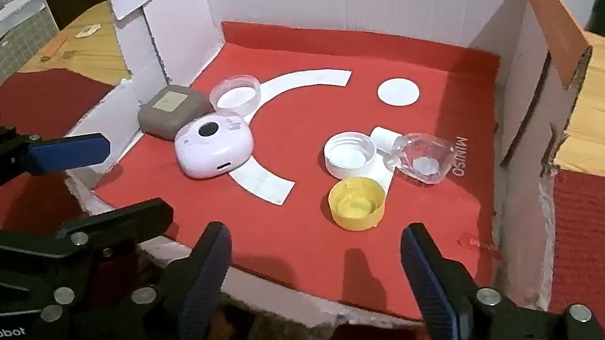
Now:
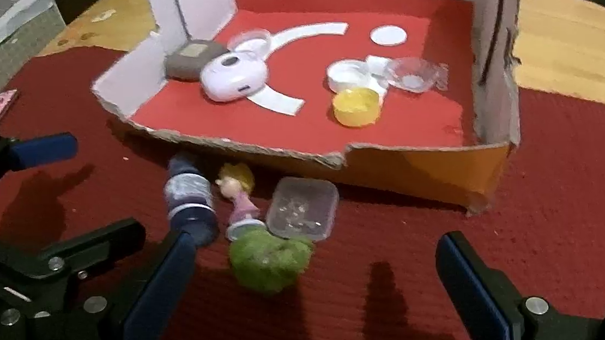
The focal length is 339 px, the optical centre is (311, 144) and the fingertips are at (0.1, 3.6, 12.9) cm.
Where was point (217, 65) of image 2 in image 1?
[193, 134]
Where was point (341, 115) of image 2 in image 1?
[339, 217]
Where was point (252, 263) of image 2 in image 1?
out of view
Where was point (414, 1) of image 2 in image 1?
[431, 49]
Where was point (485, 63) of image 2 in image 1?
[511, 142]
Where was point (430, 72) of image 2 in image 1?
[446, 154]
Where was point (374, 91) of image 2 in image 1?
[378, 183]
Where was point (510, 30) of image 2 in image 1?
[556, 132]
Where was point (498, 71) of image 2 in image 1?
[531, 175]
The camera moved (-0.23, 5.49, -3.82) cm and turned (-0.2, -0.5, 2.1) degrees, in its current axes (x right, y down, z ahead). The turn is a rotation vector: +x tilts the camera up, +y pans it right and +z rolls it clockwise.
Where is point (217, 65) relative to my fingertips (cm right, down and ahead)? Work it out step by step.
In image 1: (193, 134)
Lens distortion: small
Without the rotation = (193, 134) rotated by (0.2, 0.5, -2.1) degrees = (196, 137)
Shift in y = 137 - 65 = 72 px
Pixels from centre = 137 - 144 = -7 px
Depth = (focal length * move down - pixels from centre * move ahead) / shift = (339 * 5.49 - (-7) * (-3.82)) / 72 = (1861.11 - 26.74) / 72 = 1834.37 / 72 = 25.5 cm
Right of the camera: about -7.5 cm
Down from the camera: about -6.2 cm
Offset = (right, down, depth) - fingertips = (-7.5, -6.2, 25.5) - (0.1, 3.6, 12.9) = (-7.6, -9.8, 12.6) cm
Between the fingers? no
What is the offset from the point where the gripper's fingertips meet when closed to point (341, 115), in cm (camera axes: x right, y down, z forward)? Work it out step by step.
In image 1: (339, 217)
Lens distortion: small
Without the rotation = (339, 217) rotated by (0.2, 0.5, -2.1) degrees = (345, 215)
Shift in y = 215 - 115 = 100 px
Pixels from centre = 215 - 144 = 71 px
Depth = (focal length * move down - pixels from centre * move ahead) / shift = (339 * 5.49 - 71 * (-3.82)) / 100 = (1861.11 - (-271.22)) / 100 = 2132.33 / 100 = 21.3 cm
Right of the camera = (x - centre x) * depth / focal length = (341 - 311) * 21.3 / 339 = 1.9 cm
Down from the camera = (y - centre y) * depth / focal length = (115 - 144) * 21.3 / 339 = -1.8 cm
Offset = (right, down, depth) - fingertips = (1.9, -1.8, 21.3) - (0.1, 3.6, 12.9) = (1.8, -5.4, 8.4) cm
Between the fingers? no
